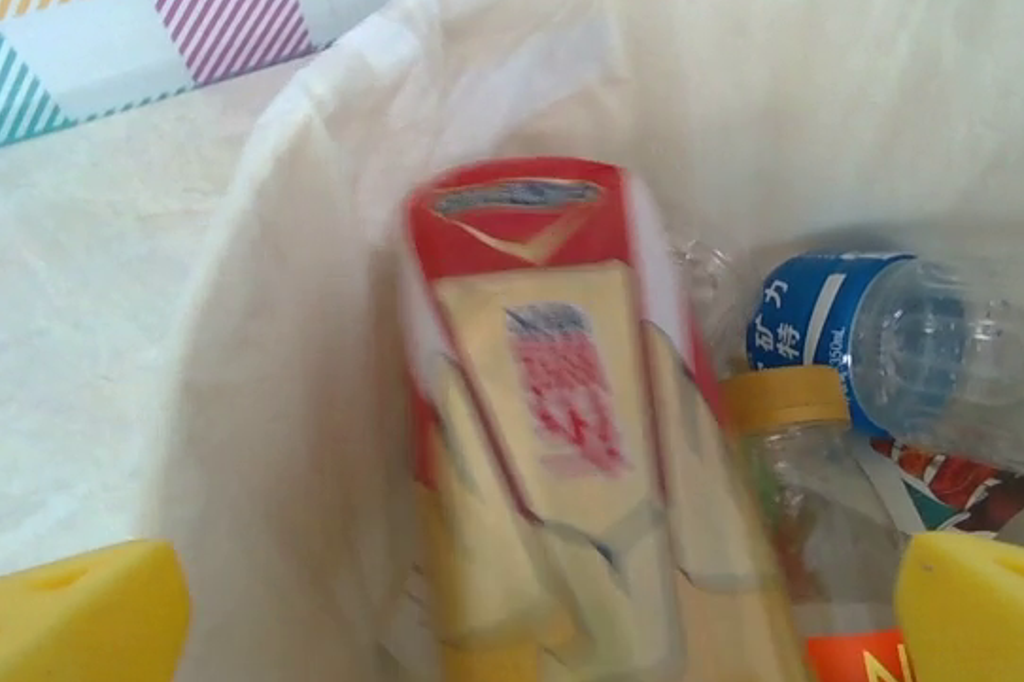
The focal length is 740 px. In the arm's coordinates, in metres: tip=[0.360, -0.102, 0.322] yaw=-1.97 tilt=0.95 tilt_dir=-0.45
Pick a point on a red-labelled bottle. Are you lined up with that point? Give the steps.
Red-labelled bottle: at (854, 671)
Spot straight below the gripper: (501, 664)
Gap right in the image ≈ 0.087 m
Gap up in the image ≈ -0.009 m
Image right, in the arm's axes = (cos(yaw), sin(yaw)) = (cos(-1.97), sin(-1.97)) = (-0.389, -0.921)
Image up, in the arm's axes = (-sin(yaw), cos(yaw)) = (0.921, -0.389)
Move = gap right * image right + gap up * image up = 0.087 * (-0.389, -0.921) + (-0.009) * (0.921, -0.389) = (-0.042, -0.077) m
Target = tip + move = (0.360, -0.102) + (-0.042, -0.077) = (0.318, -0.179) m
Length of the move = sqrt((-0.042)^2 + (-0.077)^2) = 0.088 m
Lined up (within 0.02 m)? 0.088 >= 0.02, so no
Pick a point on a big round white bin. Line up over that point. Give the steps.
Big round white bin: at (839, 10)
Spot straight below the gripper: (501, 664)
Gap right in the image ≈ 0.077 m
Gap up in the image ≈ 0.132 m
Image right, in the arm's axes = (cos(yaw), sin(yaw)) = (cos(-1.97), sin(-1.97)) = (-0.389, -0.921)
Image up, in the arm's axes = (-sin(yaw), cos(yaw)) = (0.921, -0.389)
Move = gap right * image right + gap up * image up = 0.077 * (-0.389, -0.921) + 0.132 * (0.921, -0.389) = (0.092, -0.122) m
Target = tip + move = (0.360, -0.102) + (0.092, -0.122) = (0.452, -0.224) m
Length of the move = sqrt(0.092^2 + (-0.122)^2) = 0.153 m
Lined up to begin with (within 0.02 m)? 0.153 >= 0.02, so no
